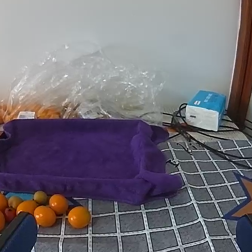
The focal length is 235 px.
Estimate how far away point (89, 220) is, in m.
0.330
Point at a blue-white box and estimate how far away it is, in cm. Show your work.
Pixel: (206, 111)
Edges: (186, 105), (223, 114)
Size in pixels = √((223 - 186)² + (114 - 105)²) = 38 px
Real size ≈ 9.6 cm
Distance = focal length × real size / size in pixels = 235 × 9.6 / 38 = 59.4 cm
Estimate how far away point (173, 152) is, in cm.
48.5
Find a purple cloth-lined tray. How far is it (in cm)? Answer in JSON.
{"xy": [71, 154], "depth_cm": 47.5}
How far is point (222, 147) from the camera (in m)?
0.521
